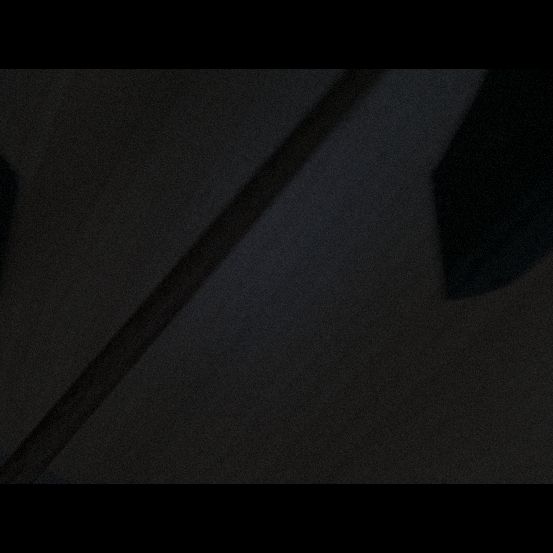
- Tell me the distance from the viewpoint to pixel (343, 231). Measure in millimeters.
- 157 mm.
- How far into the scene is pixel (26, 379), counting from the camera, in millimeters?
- 193 mm.
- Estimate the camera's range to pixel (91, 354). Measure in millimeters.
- 185 mm.
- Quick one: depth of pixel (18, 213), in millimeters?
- 158 mm.
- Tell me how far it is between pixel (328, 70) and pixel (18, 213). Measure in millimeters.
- 98 mm.
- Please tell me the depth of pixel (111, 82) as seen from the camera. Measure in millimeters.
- 137 mm.
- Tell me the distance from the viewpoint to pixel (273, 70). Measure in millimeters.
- 134 mm.
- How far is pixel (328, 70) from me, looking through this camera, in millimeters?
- 134 mm.
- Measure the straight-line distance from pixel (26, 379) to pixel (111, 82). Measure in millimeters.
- 113 mm.
